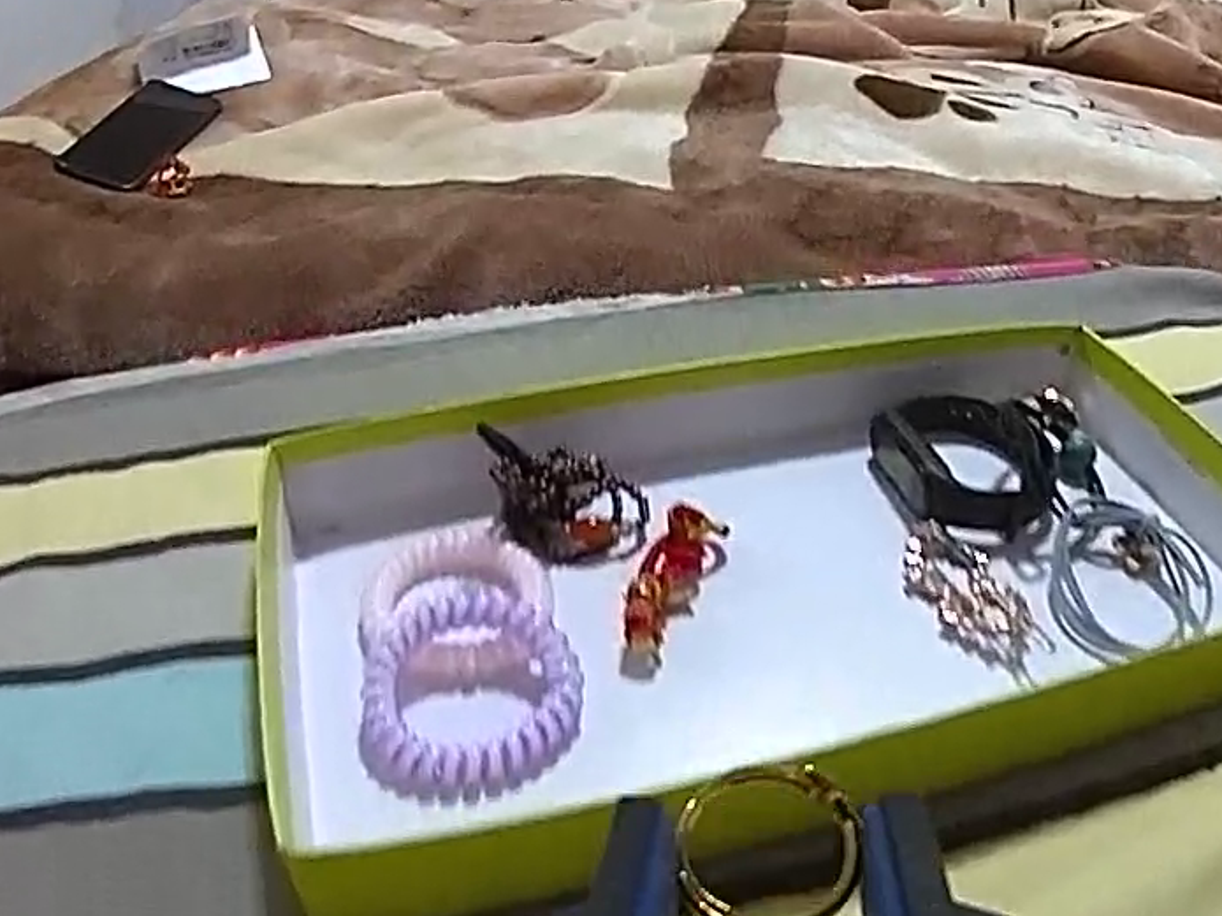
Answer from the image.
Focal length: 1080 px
To reach the striped cloth at (20, 899), does the black wristband need to go left or right, judging by the image? left
Assuming the camera doesn't move, which way should the black phone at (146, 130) be pushed sideways so it sits in the horizontal centre of the image? right
Is the black wristband narrow enough to fit between fingers with a 73 millimetres opening? Yes or no? yes
Is the black wristband a place that the striped cloth at (20, 899) reaches by moving closer to the camera or farther from the camera? farther
